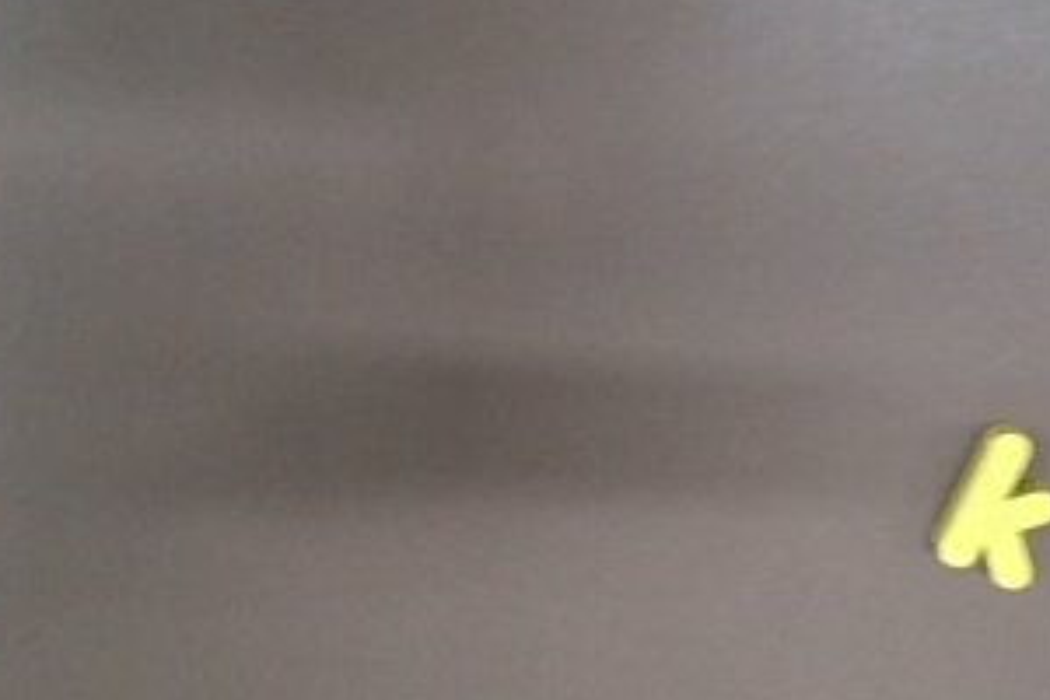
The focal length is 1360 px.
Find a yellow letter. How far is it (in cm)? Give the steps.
Pixel: (995, 505)
Edges: (953, 485), (1047, 525)
Size in the image = √((1047 − 953)² + (525 − 485)²) = 102 px
Real size ≈ 2.3 cm
Distance = focal length × real size ÷ size in the image = 1360 × 2.3 ÷ 102 = 30.7 cm
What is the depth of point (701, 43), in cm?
28.2
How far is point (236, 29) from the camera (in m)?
0.279
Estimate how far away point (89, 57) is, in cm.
27.9
